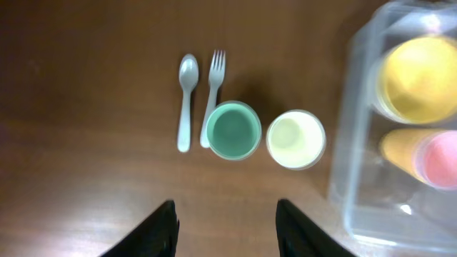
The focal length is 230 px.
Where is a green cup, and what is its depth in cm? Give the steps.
Pixel: (233, 127)
Edges: (233, 101), (233, 160)
Span in the image = 160 - 101 = 59 px
Real span ≈ 8.3 cm
Distance from the camera = focal length · real span / span in the image = 230 · 8.3 / 59 = 32.4 cm
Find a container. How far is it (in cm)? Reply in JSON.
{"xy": [398, 213], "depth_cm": 40.7}
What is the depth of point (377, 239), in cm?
32.6
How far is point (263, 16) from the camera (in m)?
0.395
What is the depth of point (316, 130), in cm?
32.3
